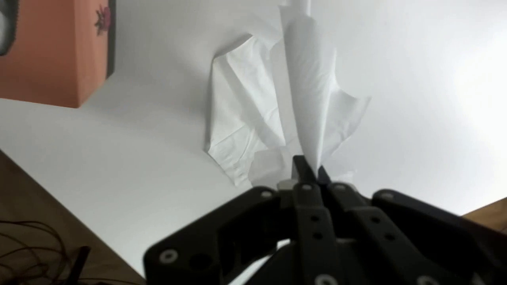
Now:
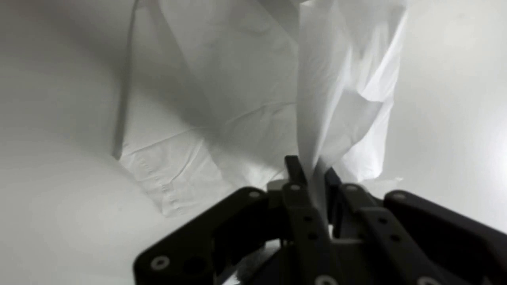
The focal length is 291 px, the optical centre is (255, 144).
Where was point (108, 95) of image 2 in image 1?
[199, 112]
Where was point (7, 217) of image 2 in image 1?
[141, 205]
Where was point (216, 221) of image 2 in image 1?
on the gripper
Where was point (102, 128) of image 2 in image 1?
[197, 133]
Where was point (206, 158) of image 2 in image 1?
[258, 140]
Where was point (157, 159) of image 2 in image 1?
[229, 146]
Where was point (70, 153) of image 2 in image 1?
[179, 153]
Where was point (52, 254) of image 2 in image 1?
[167, 230]
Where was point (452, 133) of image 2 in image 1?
[406, 94]
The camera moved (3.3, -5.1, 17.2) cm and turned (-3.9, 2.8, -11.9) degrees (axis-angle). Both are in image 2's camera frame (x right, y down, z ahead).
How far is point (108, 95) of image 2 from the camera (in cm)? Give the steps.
Match in image 1: (199, 112)
Lens distortion: small
Corrected for the turn = (199, 112) rotated by (3.9, -2.8, 11.9) degrees = (194, 79)
Parallax in x = 194 − 108 = 86 px
Pixels from centre = 194 − 255 = -61 px
Depth = (focal length × move right − pixels from centre × move ahead) ÷ parallax = (291 × 3.3 − (-61) × 17.2) ÷ 86 = (960.3 − (-1049.2)) ÷ 86 = 2009.5 ÷ 86 = 23.4 cm
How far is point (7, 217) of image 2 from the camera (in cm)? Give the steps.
Match in image 1: (141, 205)
Lens distortion: small
Corrected for the turn = (141, 205) rotated by (3.9, -2.8, 11.9) degrees = (117, 159)
Parallax in x = 117 − 7 = 110 px
Pixels from centre = 117 − 255 = -138 px
Depth = (focal length × move right − pixels from centre × move ahead) ÷ parallax = (291 × 3.3 − (-138) × 17.2) ÷ 110 = (960.3 − (-2373.6)) ÷ 110 = 3333.9 ÷ 110 = 30.3 cm
